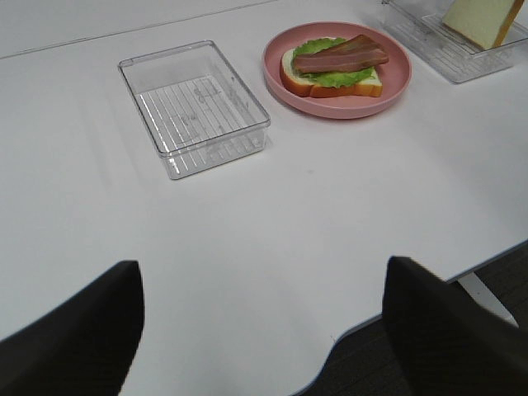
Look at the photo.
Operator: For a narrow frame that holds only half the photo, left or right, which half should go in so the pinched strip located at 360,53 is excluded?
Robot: left
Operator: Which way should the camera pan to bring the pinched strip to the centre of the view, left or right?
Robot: right
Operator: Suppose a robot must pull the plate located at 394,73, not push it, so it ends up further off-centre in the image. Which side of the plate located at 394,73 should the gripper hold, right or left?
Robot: right
